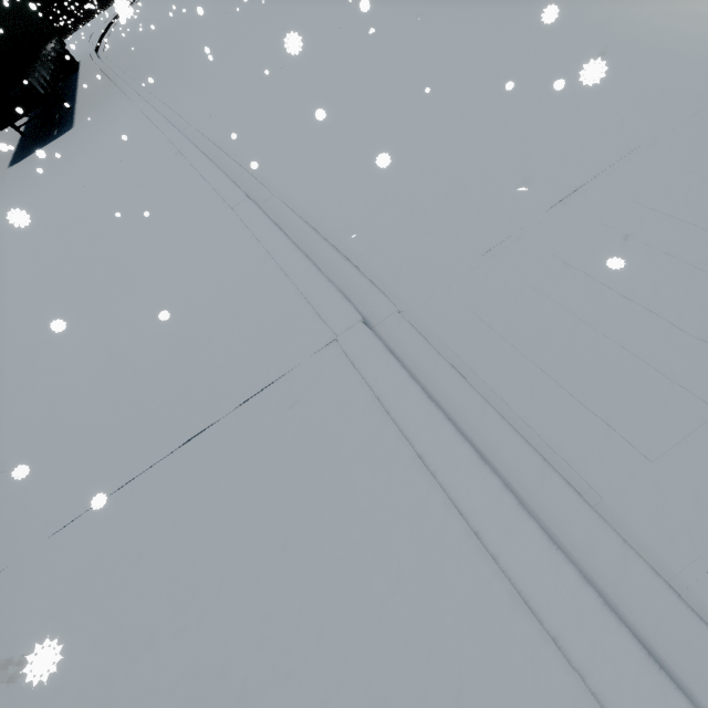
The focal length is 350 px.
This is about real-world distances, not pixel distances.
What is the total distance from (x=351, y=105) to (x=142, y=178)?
488 cm

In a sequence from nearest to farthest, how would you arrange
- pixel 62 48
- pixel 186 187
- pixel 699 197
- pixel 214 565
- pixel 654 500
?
pixel 654 500
pixel 214 565
pixel 699 197
pixel 186 187
pixel 62 48

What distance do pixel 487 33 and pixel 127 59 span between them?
20554 mm

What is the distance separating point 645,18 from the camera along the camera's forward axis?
543 centimetres

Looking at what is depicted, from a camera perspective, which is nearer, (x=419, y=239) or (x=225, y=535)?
(x=225, y=535)

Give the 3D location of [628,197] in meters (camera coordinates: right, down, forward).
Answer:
(2.93, -1.67, 3.78)

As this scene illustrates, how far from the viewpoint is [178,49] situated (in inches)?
613

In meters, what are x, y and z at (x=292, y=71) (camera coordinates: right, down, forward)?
(-1.61, -7.41, 9.28)

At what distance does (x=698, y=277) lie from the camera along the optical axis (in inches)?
122

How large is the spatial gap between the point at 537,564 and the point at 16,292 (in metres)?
9.36

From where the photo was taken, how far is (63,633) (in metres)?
2.96

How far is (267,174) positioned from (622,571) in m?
7.32

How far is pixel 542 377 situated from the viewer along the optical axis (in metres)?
3.07

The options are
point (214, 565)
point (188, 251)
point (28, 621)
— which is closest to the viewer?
point (214, 565)

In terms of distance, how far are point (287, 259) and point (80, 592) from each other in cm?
395

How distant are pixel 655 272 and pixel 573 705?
11.0 ft

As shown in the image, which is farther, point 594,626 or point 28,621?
point 28,621

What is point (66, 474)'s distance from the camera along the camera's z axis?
389 cm

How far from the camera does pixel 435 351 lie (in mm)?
3451

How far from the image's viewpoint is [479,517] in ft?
7.91

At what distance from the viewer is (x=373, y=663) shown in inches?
87.1

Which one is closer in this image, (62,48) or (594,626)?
(594,626)

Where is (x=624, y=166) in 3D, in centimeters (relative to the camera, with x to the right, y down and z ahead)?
(307, -212, 401)
